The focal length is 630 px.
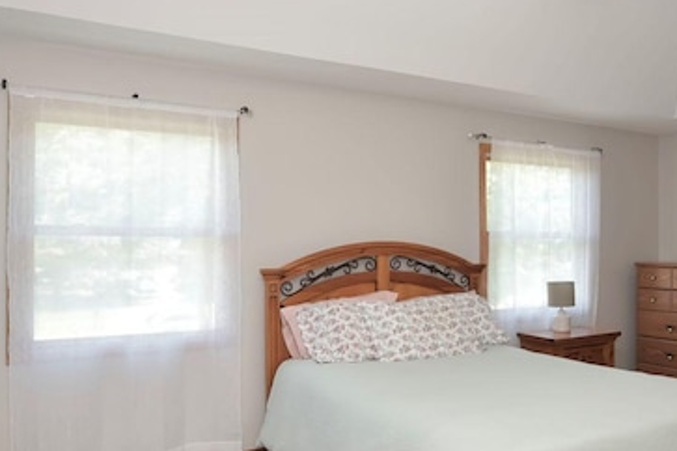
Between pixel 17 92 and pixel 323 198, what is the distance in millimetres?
1742

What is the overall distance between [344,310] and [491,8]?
1969 millimetres

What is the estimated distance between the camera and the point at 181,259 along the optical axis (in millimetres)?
3825

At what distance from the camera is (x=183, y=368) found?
151 inches

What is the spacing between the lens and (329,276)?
13.7 feet

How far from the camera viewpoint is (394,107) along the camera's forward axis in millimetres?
4459

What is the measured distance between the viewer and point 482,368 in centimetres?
335

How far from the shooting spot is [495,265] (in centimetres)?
470

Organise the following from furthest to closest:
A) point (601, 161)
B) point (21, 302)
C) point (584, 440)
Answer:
point (601, 161), point (21, 302), point (584, 440)

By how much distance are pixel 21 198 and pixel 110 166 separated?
45 centimetres

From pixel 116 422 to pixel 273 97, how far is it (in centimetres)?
211

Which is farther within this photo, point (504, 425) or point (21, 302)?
point (21, 302)

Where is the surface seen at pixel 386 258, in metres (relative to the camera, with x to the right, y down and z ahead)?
(0.34, 0.22, 4.29)

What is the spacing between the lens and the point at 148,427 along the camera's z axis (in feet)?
12.2

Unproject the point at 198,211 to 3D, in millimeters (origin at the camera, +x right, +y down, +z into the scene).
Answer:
(-794, -76, 3870)

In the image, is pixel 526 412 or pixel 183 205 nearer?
pixel 526 412

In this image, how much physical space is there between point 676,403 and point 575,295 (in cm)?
242

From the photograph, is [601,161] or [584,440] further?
[601,161]

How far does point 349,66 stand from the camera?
374 centimetres

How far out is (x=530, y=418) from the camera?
2.36 metres

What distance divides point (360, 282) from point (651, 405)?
2.15m

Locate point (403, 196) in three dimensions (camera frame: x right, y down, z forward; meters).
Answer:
(0.48, -0.20, 4.47)

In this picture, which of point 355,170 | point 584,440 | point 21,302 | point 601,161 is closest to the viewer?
point 584,440
